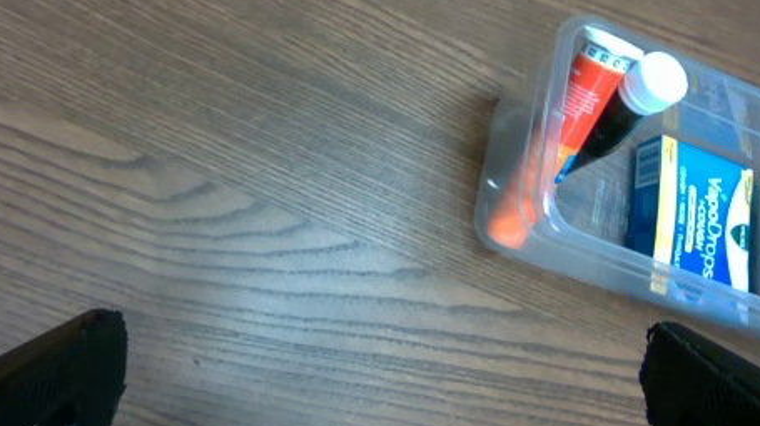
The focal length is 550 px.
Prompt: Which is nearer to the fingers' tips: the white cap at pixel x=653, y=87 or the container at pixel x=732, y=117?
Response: the white cap

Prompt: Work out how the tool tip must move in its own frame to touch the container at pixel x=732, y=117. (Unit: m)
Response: right by 0.231 m / down by 0.065 m / forward by 0.259 m

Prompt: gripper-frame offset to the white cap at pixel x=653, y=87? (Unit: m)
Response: right by 0.146 m / down by 0.026 m / forward by 0.205 m

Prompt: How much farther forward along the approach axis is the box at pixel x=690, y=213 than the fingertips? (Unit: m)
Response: about 0.244 m

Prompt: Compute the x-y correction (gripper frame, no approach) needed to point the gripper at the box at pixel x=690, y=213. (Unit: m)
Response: right by 0.212 m / down by 0.130 m

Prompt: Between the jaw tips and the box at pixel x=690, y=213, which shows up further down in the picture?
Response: the jaw tips

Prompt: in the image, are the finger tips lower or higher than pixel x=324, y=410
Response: higher

